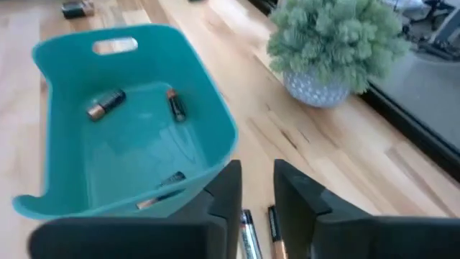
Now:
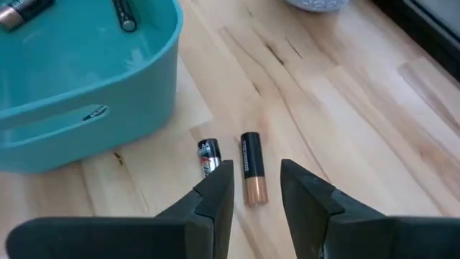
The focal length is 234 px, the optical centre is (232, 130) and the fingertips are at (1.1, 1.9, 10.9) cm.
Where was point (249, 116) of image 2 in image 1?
[272, 192]
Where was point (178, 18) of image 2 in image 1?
[235, 133]
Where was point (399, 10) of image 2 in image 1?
[384, 108]
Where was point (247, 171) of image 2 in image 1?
[275, 236]
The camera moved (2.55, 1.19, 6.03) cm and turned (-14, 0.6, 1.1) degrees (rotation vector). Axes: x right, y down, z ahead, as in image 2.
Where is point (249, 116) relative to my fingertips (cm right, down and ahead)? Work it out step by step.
Same point in image 1: (272, 192)
Lens distortion: small
With the camera's turn undone = (272, 192) rotated by (14, -0.6, -1.1) degrees = (269, 133)
Parallax in x = 269 - 249 = 20 px
Pixels from centre = 269 - 232 = 37 px
Depth = (focal length · move right - pixels from centre · move ahead) / parallax = (234 · 2.55 - 37 · 6.03) / 20 = (596.7 - 223.11) / 20 = 373.59 / 20 = 18.7 cm
Right of the camera = (x - centre x) · depth / focal length = (249 - 232) · 18.7 / 234 = 1.4 cm
Down from the camera = (y - centre y) · depth / focal length = (116 - 130) · 18.7 / 234 = -1.1 cm
From the fingertips = (right, down, depth) - fingertips = (1.4, -1.1, 18.7) - (1.1, 1.9, 10.9) = (0.3, -3.0, 7.8) cm
Is that point where the fingertips would close? no
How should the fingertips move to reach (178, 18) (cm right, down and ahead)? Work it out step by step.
Same point in image 1: (235, 133)
Lens distortion: small
With the camera's turn undone = (235, 133) rotated by (14, -0.6, -1.1) degrees = (232, 75)
Parallax in y = 75 - 18 = 57 px
Pixels from centre = 75 - 130 = -55 px
Depth = (focal length · move down - pixels from centre · move ahead) / parallax = (234 · 1.19 - (-55) · 6.03) / 57 = (278.46 - (-331.65)) / 57 = 610.11 / 57 = 10.7 cm
Right of the camera = (x - centre x) · depth / focal length = (178 - 232) · 10.7 / 234 = -2.5 cm
Down from the camera = (y - centre y) · depth / focal length = (18 - 130) · 10.7 / 234 = -5.1 cm
From the fingertips = (right, down, depth) - fingertips = (-2.5, -5.1, 10.7) - (1.1, 1.9, 10.9) = (-3.6, -7.0, -0.2) cm
Is that point where the fingertips would close? no
